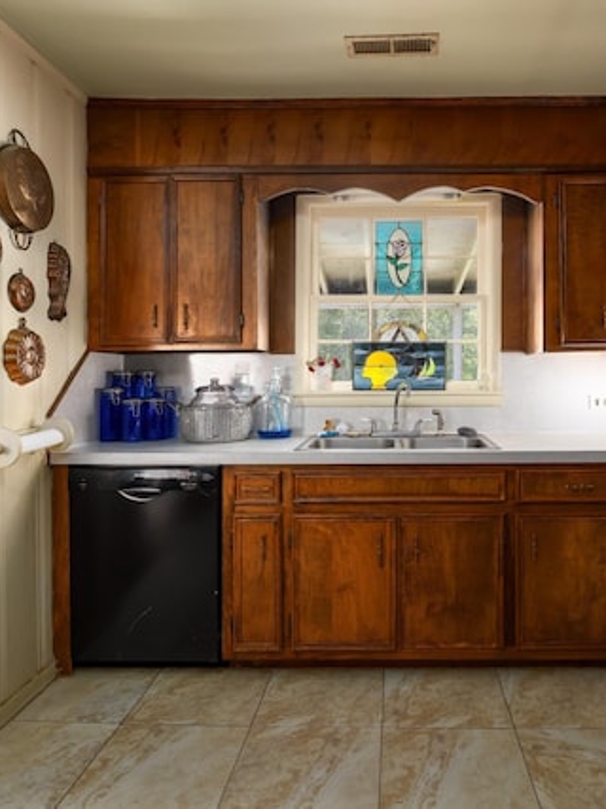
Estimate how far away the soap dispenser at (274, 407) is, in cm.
333.4
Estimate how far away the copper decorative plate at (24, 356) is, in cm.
254.3
